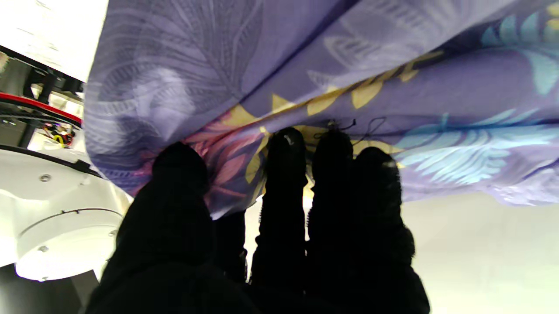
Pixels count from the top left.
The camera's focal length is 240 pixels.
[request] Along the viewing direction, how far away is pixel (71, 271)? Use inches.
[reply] Pixel (71, 271) appears at a camera distance of 8.1 in.
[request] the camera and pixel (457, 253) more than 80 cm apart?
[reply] no
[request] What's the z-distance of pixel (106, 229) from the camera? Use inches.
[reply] From the viewpoint of this photo, pixel (106, 229) is 7.7 in away.
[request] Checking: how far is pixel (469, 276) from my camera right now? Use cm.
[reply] Pixel (469, 276) sits 37.2 cm from the camera.
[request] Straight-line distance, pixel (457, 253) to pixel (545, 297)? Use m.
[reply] The actual distance between pixel (457, 253) and pixel (545, 297) is close to 0.110 m.
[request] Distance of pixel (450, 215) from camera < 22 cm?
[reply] no
